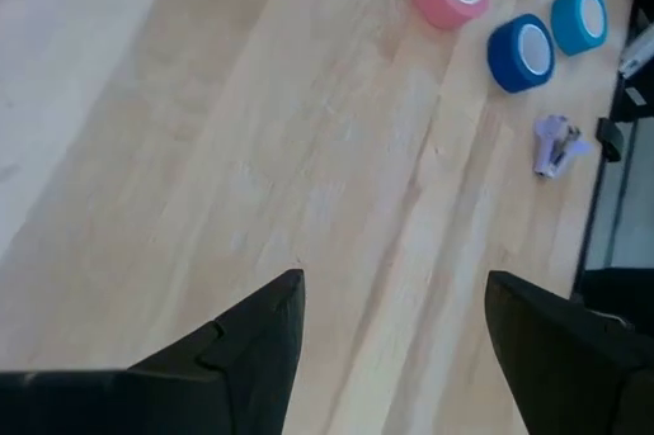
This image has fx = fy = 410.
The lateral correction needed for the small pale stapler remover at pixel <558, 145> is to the right.
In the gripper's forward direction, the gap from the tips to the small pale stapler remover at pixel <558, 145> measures 0.28 m.
